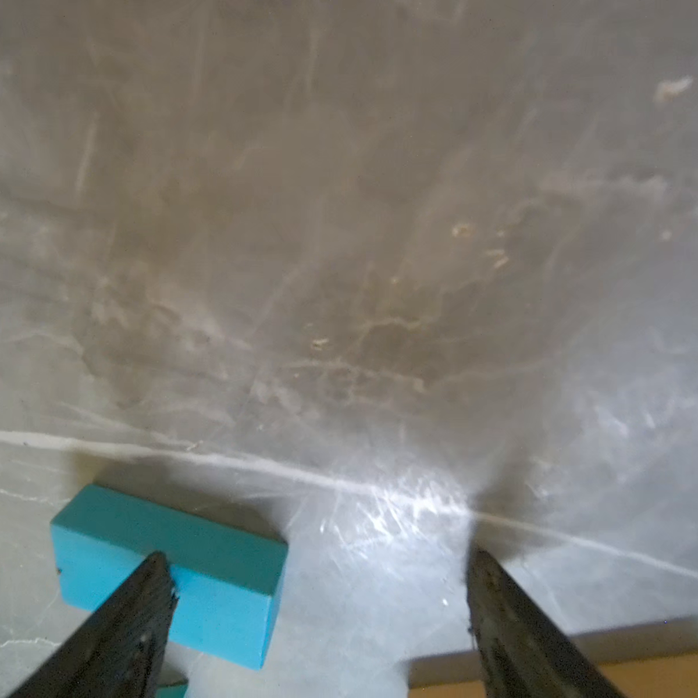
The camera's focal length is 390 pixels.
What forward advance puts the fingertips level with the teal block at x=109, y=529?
0.9 centimetres

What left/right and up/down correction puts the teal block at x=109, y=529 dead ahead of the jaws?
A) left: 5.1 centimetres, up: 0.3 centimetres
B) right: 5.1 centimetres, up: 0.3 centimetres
A

